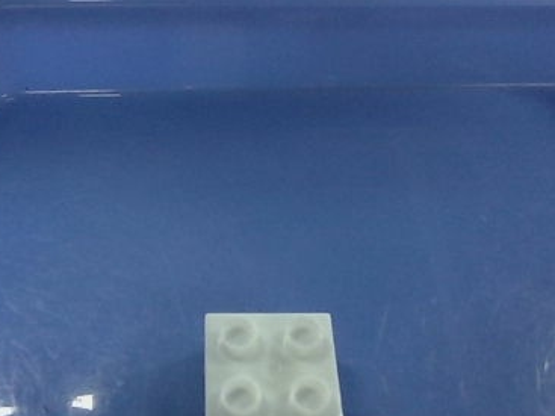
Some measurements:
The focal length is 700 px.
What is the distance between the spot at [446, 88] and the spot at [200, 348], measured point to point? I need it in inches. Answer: About 5.4 inches, straight-line.
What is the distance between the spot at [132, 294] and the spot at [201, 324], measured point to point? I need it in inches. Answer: About 0.9 inches, straight-line.
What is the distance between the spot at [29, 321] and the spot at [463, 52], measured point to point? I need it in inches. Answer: About 6.8 inches, straight-line.
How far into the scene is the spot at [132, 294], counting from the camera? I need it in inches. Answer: I'd estimate 7.7 inches.
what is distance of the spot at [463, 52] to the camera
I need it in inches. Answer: 10.2 inches or so.
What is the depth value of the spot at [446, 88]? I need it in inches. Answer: Looks like 10.4 inches.
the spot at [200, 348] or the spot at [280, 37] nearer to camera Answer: The spot at [200, 348].
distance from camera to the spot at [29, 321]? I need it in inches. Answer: 7.3 inches.
